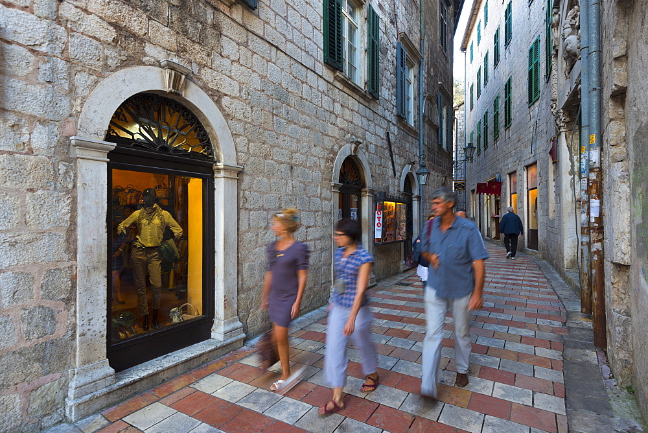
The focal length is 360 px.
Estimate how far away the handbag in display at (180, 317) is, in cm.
376.0
